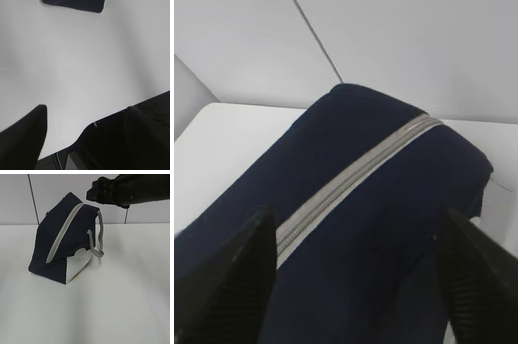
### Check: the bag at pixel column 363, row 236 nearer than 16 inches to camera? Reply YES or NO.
YES

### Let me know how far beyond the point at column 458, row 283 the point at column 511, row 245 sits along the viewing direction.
9.4 inches

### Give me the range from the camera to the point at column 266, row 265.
4.3 inches

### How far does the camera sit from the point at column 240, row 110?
28.7 inches

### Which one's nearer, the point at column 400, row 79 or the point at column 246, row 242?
the point at column 246, row 242

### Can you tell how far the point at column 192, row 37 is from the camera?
25.2 inches

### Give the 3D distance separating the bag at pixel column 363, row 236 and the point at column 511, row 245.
8.9 inches

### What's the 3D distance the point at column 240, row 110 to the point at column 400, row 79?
15.8 inches

